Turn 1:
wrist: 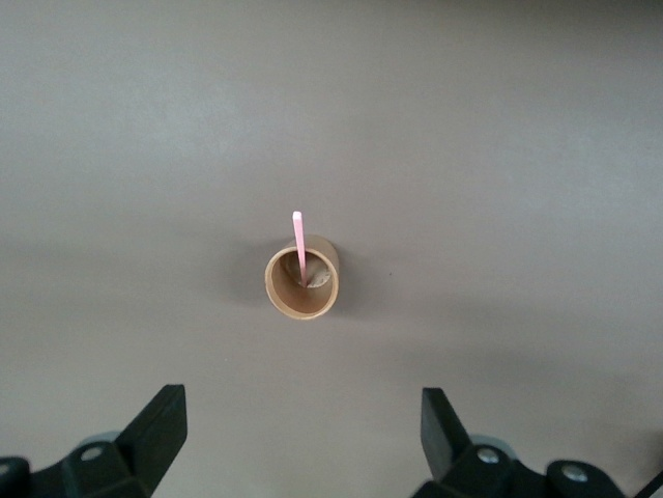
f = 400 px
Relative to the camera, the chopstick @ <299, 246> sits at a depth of 41 centimetres.
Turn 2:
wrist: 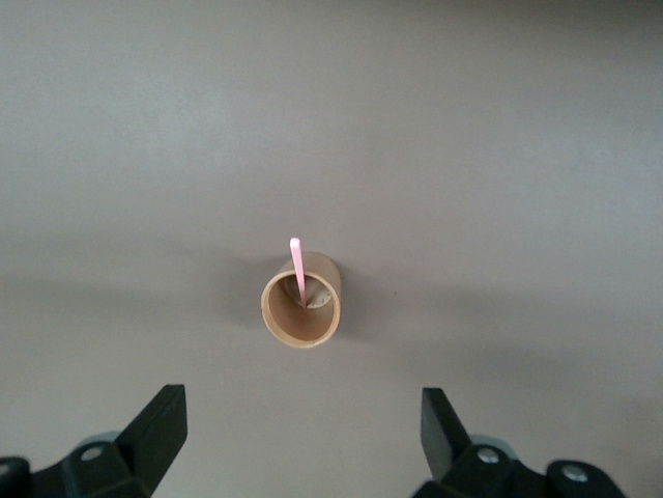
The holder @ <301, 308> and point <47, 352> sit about 37 centimetres from each other.
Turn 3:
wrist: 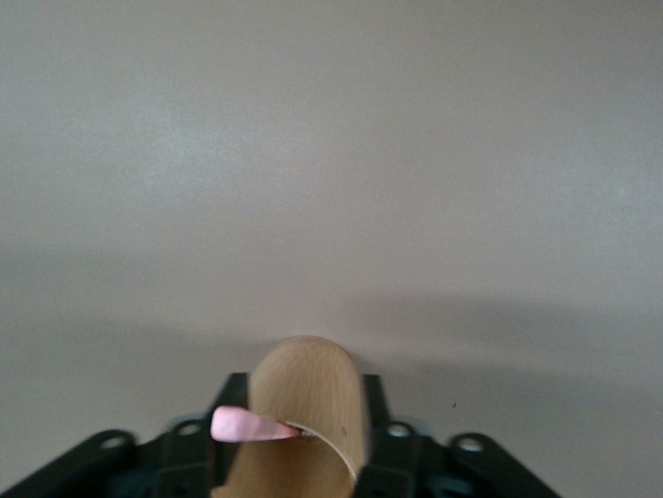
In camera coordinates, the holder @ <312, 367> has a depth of 24 centimetres.
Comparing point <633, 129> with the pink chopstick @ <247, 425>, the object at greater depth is point <633, 129>.
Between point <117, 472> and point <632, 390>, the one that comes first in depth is point <117, 472>.
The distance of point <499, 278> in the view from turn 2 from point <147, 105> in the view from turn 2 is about 50 centimetres.
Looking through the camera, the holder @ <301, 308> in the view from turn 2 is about 52 centimetres away.
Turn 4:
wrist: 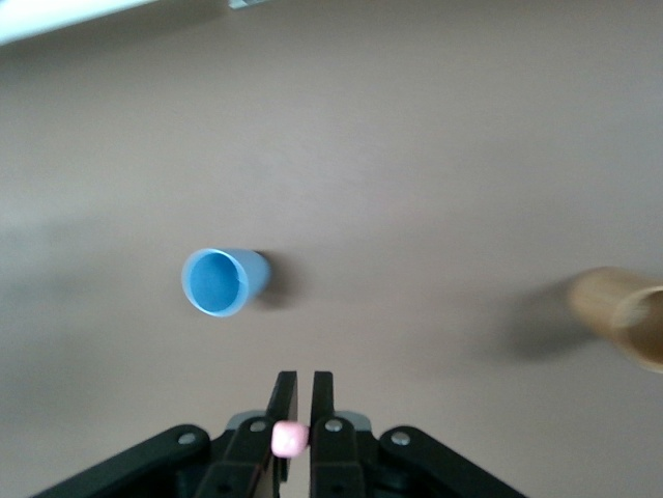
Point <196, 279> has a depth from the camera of 49 centimetres.
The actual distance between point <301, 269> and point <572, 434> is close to 40 centimetres.
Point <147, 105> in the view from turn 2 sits 50 centimetres from the camera.
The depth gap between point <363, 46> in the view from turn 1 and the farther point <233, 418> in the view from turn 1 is 8 centimetres.
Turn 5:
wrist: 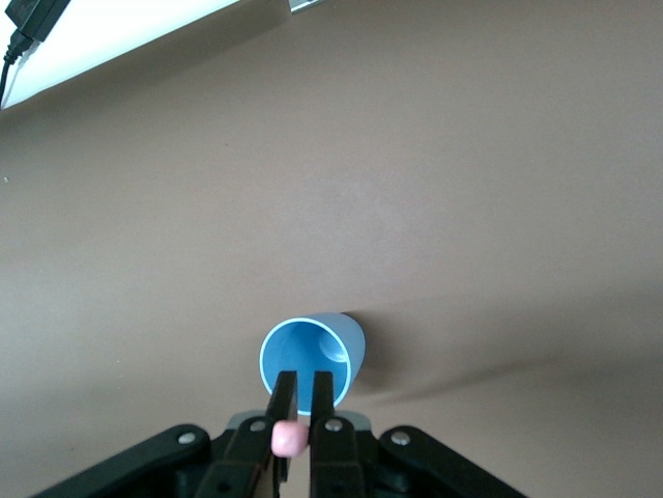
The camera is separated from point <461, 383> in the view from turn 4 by 52 centimetres.
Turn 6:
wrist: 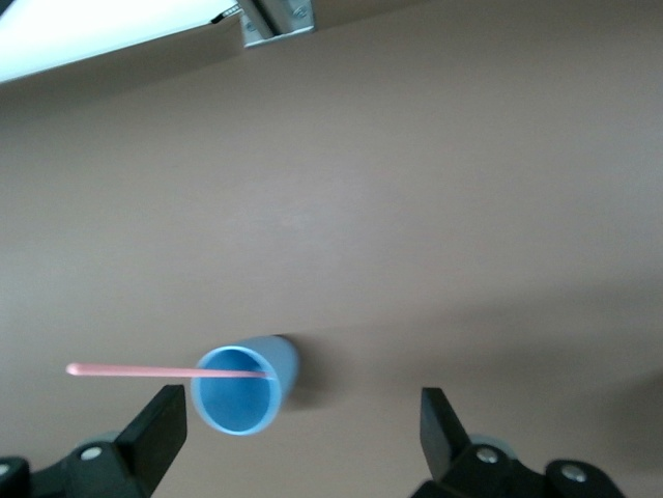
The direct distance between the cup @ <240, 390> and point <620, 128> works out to 46 centimetres.
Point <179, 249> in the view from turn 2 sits 53 centimetres from the camera.
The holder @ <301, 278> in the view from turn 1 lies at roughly 52 centimetres from the camera.
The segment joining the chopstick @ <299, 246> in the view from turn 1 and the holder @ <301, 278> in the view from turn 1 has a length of 12 centimetres.
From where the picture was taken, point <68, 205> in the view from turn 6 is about 51 centimetres away.
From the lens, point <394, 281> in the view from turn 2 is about 53 centimetres away.
